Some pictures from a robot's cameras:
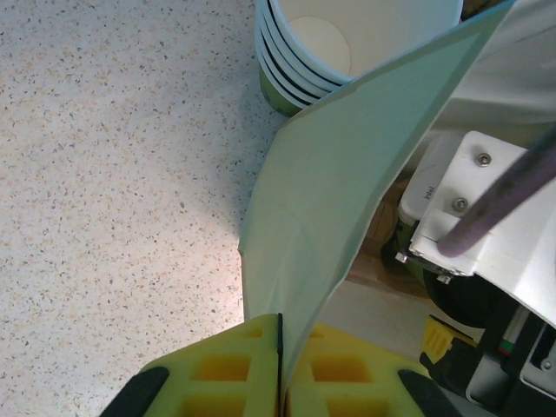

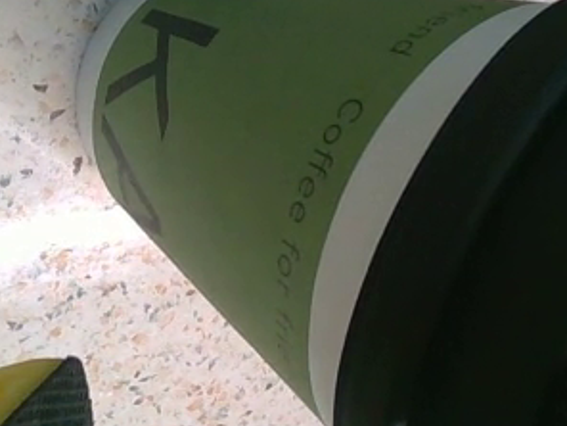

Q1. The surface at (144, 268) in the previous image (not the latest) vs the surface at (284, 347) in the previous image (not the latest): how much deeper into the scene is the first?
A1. 9.1 inches

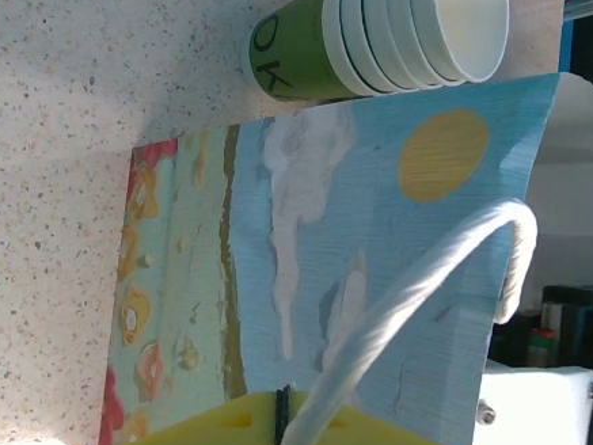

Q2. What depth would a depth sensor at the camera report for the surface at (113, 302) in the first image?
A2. 12.1 inches

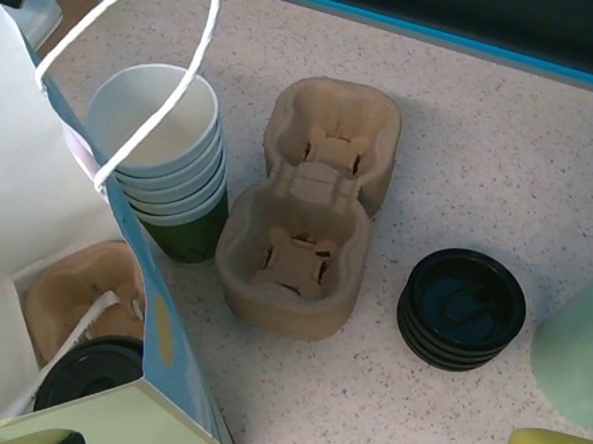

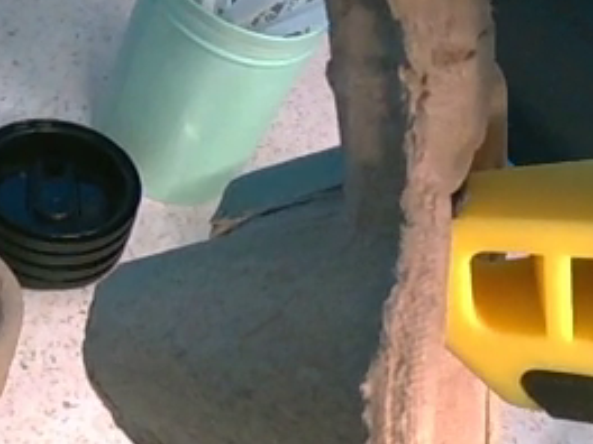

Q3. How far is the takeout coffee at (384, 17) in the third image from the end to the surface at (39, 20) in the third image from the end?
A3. 7.8 inches

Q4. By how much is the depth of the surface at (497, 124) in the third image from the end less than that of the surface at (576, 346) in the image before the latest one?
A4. 9.4 inches

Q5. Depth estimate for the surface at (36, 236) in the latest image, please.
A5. 18.5 inches

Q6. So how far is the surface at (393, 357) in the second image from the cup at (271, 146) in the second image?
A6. 1.5 inches

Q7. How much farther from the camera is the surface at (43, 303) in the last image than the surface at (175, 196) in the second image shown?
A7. 15.0 inches

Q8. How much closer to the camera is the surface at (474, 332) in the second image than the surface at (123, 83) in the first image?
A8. 7.9 inches

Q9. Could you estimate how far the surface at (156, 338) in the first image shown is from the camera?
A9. 12.5 inches

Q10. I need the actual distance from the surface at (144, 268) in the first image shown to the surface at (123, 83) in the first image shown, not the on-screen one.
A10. 6.5 inches

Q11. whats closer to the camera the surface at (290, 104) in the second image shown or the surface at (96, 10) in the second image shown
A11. the surface at (290, 104) in the second image shown

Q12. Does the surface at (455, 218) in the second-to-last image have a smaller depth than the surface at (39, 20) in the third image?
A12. no

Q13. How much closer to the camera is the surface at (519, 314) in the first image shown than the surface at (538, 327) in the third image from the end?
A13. 1.8 inches

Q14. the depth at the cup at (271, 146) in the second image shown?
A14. 4.4 inches

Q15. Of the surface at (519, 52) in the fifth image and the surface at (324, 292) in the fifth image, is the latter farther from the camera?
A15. no

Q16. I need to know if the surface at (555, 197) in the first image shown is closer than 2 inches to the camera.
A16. no

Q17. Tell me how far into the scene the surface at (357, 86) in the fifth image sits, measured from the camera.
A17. 3.4 inches

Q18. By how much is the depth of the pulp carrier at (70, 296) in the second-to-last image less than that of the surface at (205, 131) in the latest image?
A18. 3.9 inches

